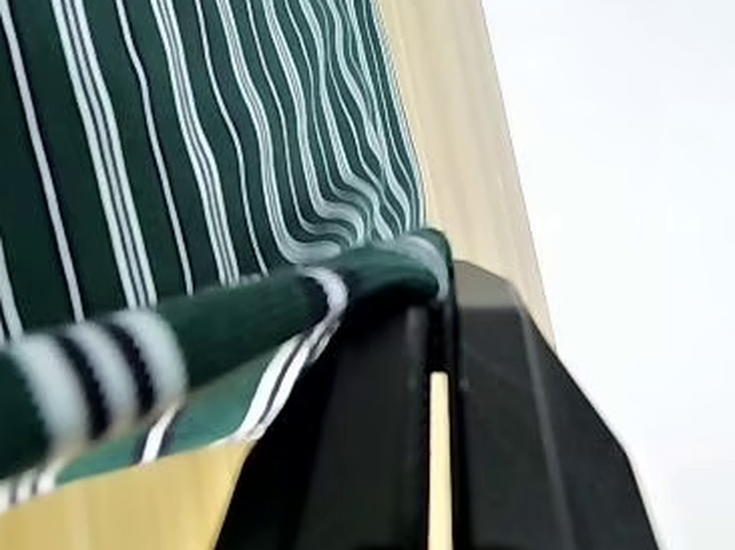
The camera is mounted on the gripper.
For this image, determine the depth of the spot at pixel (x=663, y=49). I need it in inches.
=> 25.0 inches.
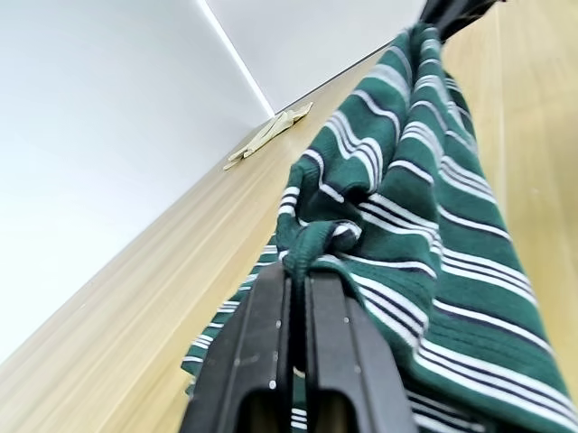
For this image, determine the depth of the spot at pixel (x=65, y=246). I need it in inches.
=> 23.7 inches.
